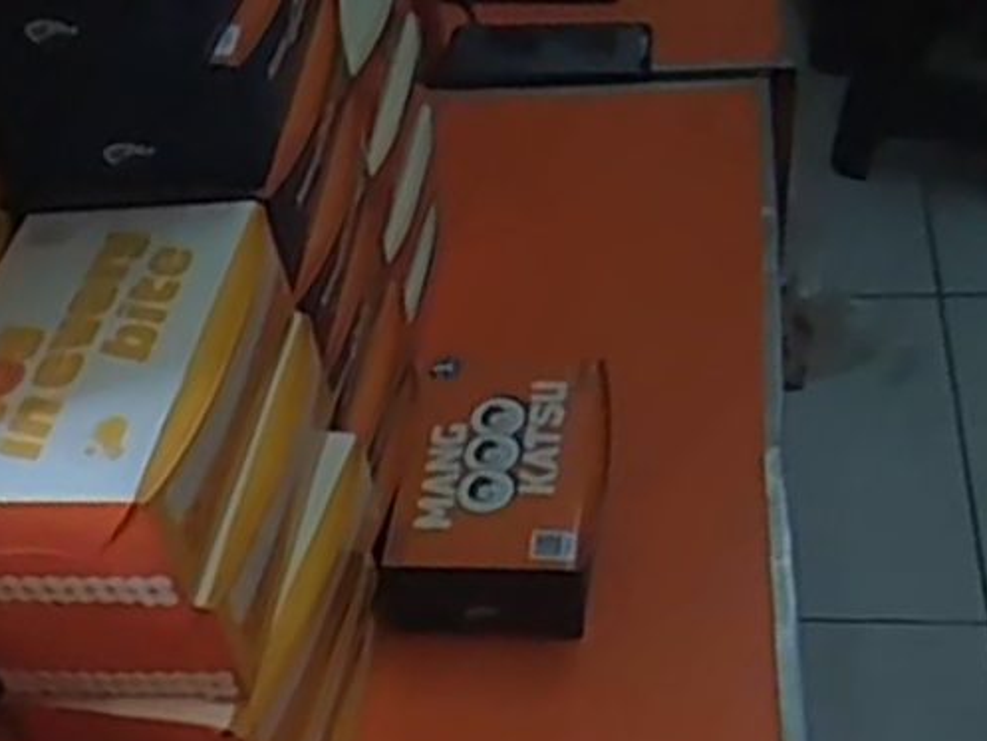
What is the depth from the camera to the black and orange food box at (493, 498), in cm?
84.7
